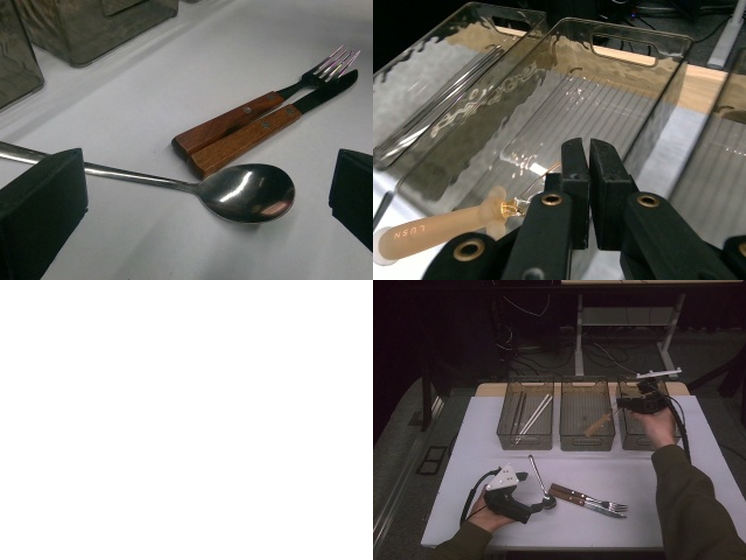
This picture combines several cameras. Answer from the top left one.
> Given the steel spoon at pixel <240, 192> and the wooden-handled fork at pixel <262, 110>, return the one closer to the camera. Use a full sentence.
In the comparison between the steel spoon at pixel <240, 192> and the wooden-handled fork at pixel <262, 110>, the closer to the camera is the steel spoon.
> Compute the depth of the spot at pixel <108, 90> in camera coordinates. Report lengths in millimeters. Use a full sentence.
The spot at pixel <108, 90> sits 199 mm from the camera.
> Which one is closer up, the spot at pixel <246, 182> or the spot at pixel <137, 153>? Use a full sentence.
Measured from the camera, the closer of the spot at pixel <246, 182> and the spot at pixel <137, 153> is the spot at pixel <246, 182>.
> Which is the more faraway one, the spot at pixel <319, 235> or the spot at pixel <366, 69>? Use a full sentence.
Of the two, the spot at pixel <319, 235> and the spot at pixel <366, 69>, the farther is the spot at pixel <366, 69>.
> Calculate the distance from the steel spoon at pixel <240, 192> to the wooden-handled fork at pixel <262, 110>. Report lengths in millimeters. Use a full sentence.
The real-world distance between the steel spoon at pixel <240, 192> and the wooden-handled fork at pixel <262, 110> is approximately 76 mm.
